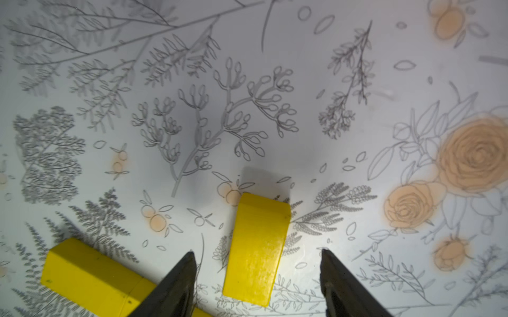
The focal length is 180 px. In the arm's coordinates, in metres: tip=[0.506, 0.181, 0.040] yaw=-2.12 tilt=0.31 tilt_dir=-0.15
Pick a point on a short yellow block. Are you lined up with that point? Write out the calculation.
Short yellow block: pixel (259, 219)
Going straight down, the gripper lands at: (259, 249)
Gap right in the image ≈ 0.000 m
Gap up in the image ≈ 0.017 m
Image right, in the arm's axes = (cos(yaw), sin(yaw)) = (cos(-2.12), sin(-2.12)) = (-0.522, -0.853)
Image up, in the arm's axes = (-sin(yaw), cos(yaw)) = (0.853, -0.522)
Move = gap right * image right + gap up * image up = 0.000 * (-0.522, -0.853) + 0.017 * (0.853, -0.522) = (0.015, -0.009) m
Target = tip + move = (0.506, 0.181) + (0.015, -0.009) = (0.521, 0.172) m
Length of the move = sqrt(0.015^2 + (-0.009)^2) = 0.017 m
Lined up (within 0.02 m)? 0.017 < 0.02, so yes
